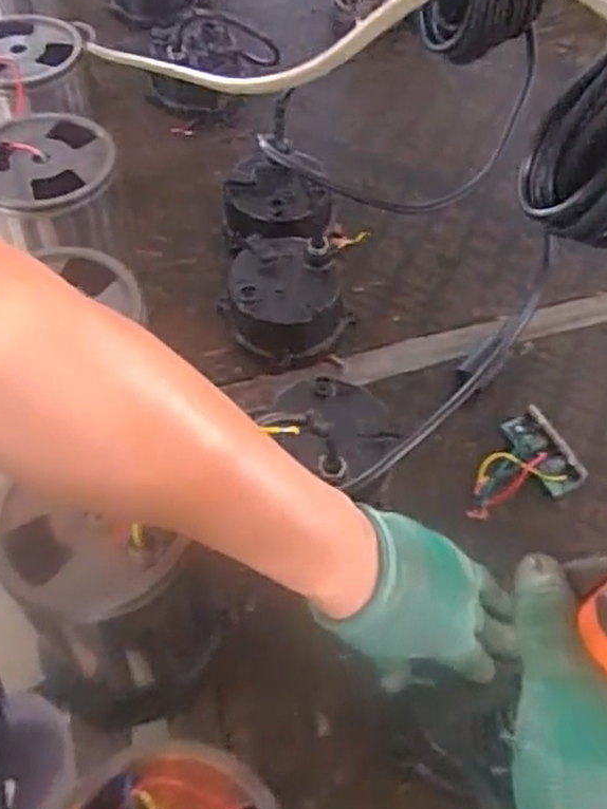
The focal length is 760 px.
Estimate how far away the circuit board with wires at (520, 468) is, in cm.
69.7
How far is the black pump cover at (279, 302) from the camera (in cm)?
76.4
